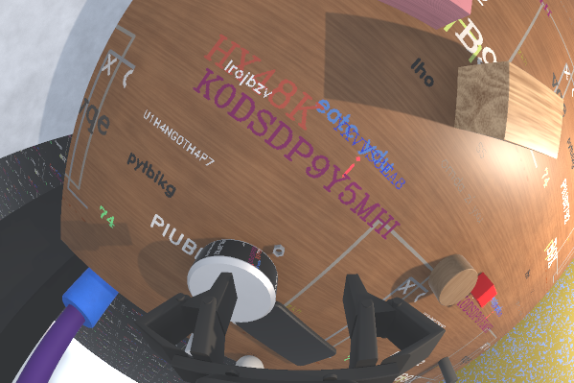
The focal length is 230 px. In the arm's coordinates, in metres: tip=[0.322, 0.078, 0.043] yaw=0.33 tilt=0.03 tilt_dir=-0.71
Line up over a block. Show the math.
Block: pixel (509, 107)
Going straight down, the gripper lands at: (292, 220)
Offset right in the image ≈ 0.146 m
Offset up in the image ≈ 0.112 m
Image right, in the arm's axes = (cos(yaw), sin(yaw)) = (cos(0.33), sin(0.33)) = (0.946, 0.324)
Image up, in the arm's axes = (-sin(yaw), cos(yaw)) = (-0.324, 0.946)
Move = offset right * image right + offset up * image up = 0.146 * (0.946, 0.324) + 0.112 * (-0.324, 0.946) = (0.102, 0.153) m
New position = tip + move = (0.322, 0.078) + (0.102, 0.153) = (0.424, 0.231) m
Length of the move = sqrt(0.102^2 + 0.153^2) = 0.184 m
Lined up before moving (within 0.02 m)? 0.184 >= 0.02, so no
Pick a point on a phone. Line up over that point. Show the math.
Phone: pixel (288, 336)
Going straight down, the gripper lands at: (292, 220)
Offset right in the image ≈ -0.007 m
Offset up in the image ≈ -0.159 m
Image right, in the arm's axes = (cos(yaw), sin(yaw)) = (cos(0.33), sin(0.33)) = (0.946, 0.324)
Image up, in the arm's axes = (-sin(yaw), cos(yaw)) = (-0.324, 0.946)
Move = offset right * image right + offset up * image up = -0.007 * (0.946, 0.324) + (-0.159) * (-0.324, 0.946) = (0.045, -0.153) m
New position = tip + move = (0.322, 0.078) + (0.045, -0.153) = (0.367, -0.075) m
Length of the move = sqrt(0.045^2 + (-0.153)^2) = 0.159 m
Lined up before moving (within 0.02 m)? 0.159 >= 0.02, so no
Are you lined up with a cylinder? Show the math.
Cylinder: pixel (452, 279)
Going straight down, the gripper lands at: (292, 220)
Offset right in the image ≈ 0.167 m
Offset up in the image ≈ -0.057 m
Image right, in the arm's axes = (cos(yaw), sin(yaw)) = (cos(0.33), sin(0.33)) = (0.946, 0.324)
Image up, in the arm's axes = (-sin(yaw), cos(yaw)) = (-0.324, 0.946)
Move = offset right * image right + offset up * image up = 0.167 * (0.946, 0.324) + (-0.057) * (-0.324, 0.946) = (0.176, 0.000) m
New position = tip + move = (0.322, 0.078) + (0.176, 0.000) = (0.498, 0.078) m
Length of the move = sqrt(0.176^2 + 0.000^2) = 0.176 m
Lined up (within 0.02 m)? 0.176 >= 0.02, so no
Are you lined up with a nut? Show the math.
Nut: pixel (277, 252)
Going straight down, the gripper lands at: (292, 220)
Offset right in the image ≈ -0.014 m
Offset up in the image ≈ -0.032 m
Image right, in the arm's axes = (cos(yaw), sin(yaw)) = (cos(0.33), sin(0.33)) = (0.946, 0.324)
Image up, in the arm's axes = (-sin(yaw), cos(yaw)) = (-0.324, 0.946)
Move = offset right * image right + offset up * image up = -0.014 * (0.946, 0.324) + (-0.032) * (-0.324, 0.946) = (-0.003, -0.035) m
New position = tip + move = (0.322, 0.078) + (-0.003, -0.035) = (0.319, 0.043) m
Length of the move = sqrt((-0.003)^2 + (-0.035)^2) = 0.035 m
Lined up (within 0.02 m)? 0.035 >= 0.02, so no
